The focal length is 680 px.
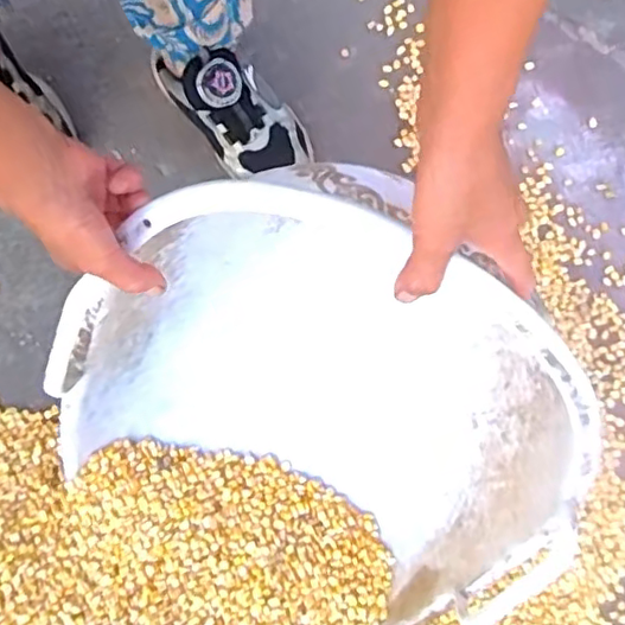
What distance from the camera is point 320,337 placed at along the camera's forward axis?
66.1cm

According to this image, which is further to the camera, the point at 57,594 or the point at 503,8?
the point at 57,594

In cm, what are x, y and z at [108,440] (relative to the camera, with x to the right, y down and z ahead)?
(-19.5, 12.3, 65.4)

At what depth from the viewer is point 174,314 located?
62.4 cm

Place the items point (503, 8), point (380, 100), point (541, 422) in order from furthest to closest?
1. point (380, 100)
2. point (541, 422)
3. point (503, 8)

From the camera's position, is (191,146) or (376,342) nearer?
(376,342)

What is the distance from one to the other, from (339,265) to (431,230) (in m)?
0.272

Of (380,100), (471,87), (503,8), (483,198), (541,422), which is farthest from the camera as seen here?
(380,100)

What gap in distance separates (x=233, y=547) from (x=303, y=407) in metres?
0.144

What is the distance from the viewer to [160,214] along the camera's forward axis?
447 millimetres

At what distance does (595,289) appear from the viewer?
73.4 centimetres

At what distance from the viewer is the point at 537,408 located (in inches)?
21.42

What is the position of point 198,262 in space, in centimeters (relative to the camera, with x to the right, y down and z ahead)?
(-9.8, -4.3, 59.1)

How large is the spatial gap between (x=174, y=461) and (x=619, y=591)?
45.8cm

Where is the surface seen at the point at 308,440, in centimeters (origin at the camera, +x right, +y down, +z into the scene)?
(-0.3, 12.5, 66.1)

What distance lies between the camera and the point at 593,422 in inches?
16.97

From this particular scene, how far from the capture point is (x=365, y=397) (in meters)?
0.651

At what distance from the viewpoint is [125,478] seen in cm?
64.1

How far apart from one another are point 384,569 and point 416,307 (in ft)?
0.810

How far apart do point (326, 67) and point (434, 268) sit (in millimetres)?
497

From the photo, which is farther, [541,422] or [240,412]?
[240,412]

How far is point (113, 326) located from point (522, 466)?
354 mm

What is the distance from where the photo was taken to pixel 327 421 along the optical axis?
2.163 ft
